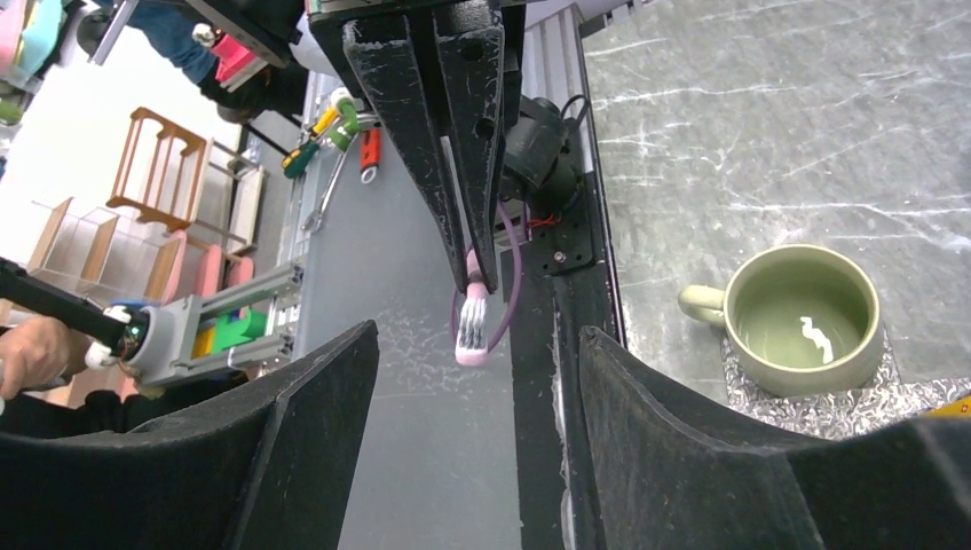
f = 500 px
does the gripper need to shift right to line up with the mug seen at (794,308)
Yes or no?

Yes.

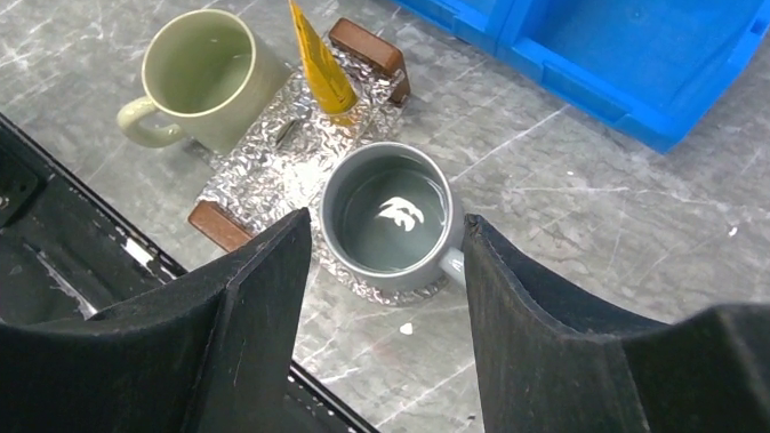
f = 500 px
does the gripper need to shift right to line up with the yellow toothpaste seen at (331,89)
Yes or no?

No.

